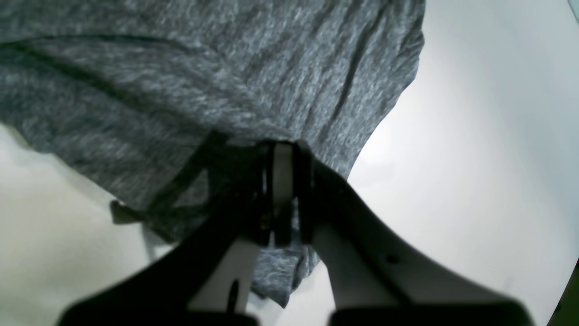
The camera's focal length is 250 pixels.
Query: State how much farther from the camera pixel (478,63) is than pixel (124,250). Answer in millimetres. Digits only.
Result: 84
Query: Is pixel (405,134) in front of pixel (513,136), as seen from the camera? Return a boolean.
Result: True
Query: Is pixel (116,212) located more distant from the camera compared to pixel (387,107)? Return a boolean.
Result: False
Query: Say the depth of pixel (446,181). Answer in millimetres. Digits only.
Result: 223
